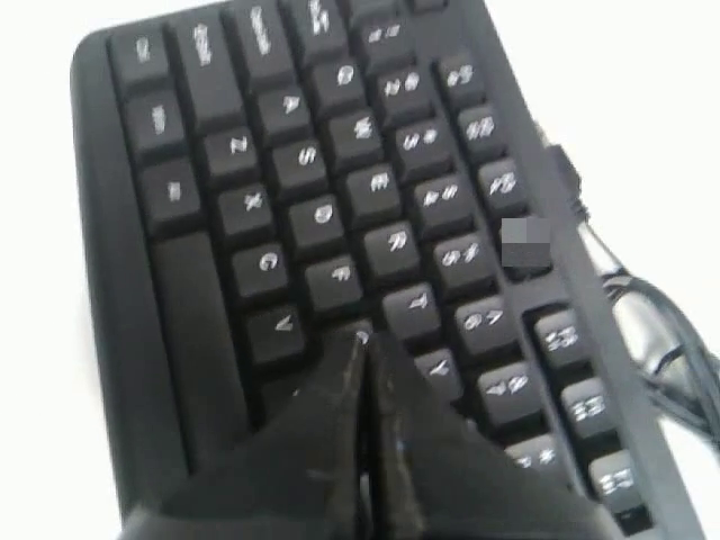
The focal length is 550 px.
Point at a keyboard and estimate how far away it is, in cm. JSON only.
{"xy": [339, 147], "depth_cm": 16.8}
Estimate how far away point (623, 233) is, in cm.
19.1
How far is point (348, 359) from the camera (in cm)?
10.0
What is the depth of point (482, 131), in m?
0.172
